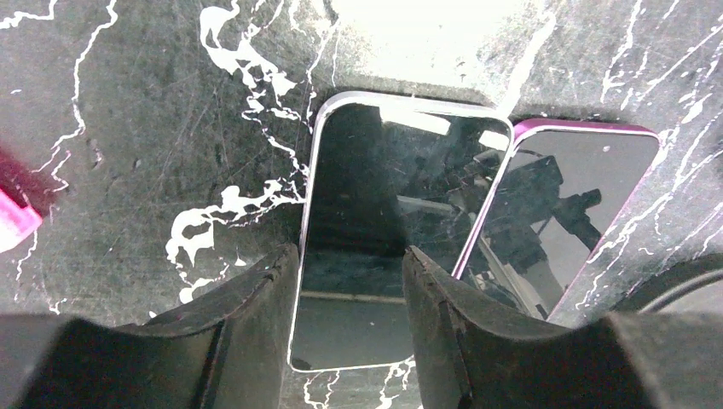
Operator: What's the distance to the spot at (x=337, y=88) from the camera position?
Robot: 11.9 cm
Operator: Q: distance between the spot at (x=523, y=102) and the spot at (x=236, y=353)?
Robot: 12.7 cm
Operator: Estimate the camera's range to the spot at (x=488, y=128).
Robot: 12.9 cm
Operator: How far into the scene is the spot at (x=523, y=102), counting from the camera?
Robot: 13.7 cm
